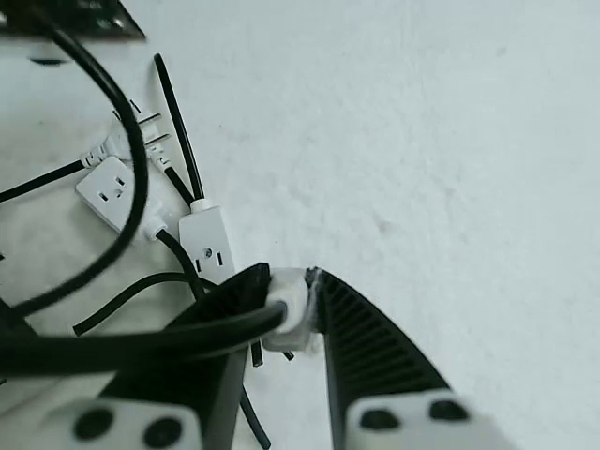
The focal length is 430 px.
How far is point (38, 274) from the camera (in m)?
0.237
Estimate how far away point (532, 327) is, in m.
0.224
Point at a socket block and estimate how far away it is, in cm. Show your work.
Position in the image: (207, 246)
Opposite edges: (184, 249), (227, 236)
Span in pixels = √((227 - 184)² + (249 - 236)²) = 45 px
Actual span ≈ 2.3 cm
Distance from the camera = focal length × actual span / span in pixels = 430 × 2.3 / 45 = 22.0 cm
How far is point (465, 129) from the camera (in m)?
0.270
